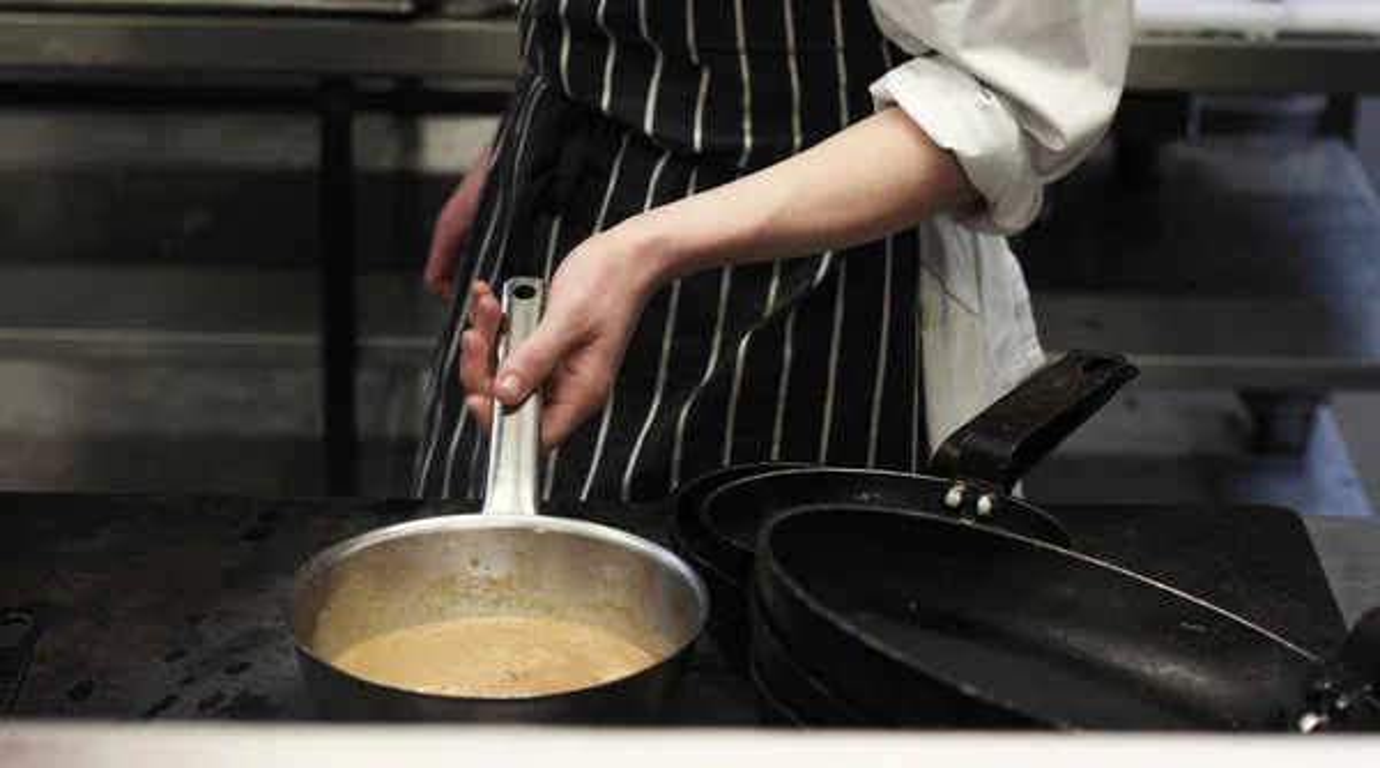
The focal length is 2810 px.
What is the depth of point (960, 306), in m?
1.964
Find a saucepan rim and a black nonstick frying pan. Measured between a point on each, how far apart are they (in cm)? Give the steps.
Saucepan rim: at (493, 525), depth ≈ 151.4 cm
Black nonstick frying pan: at (953, 465), depth ≈ 159.3 cm
Difference in the image plane ≈ 25.7 cm
Depth difference = 159.3 - 151.4 = 7.9 cm
Distance = √(difference in the image plane² + depth difference²) = √(25.7² + 7.9²) = 26.9 cm
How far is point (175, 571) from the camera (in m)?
1.643
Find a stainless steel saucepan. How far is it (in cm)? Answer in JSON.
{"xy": [497, 587], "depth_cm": 151.8}
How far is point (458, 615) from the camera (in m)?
1.527
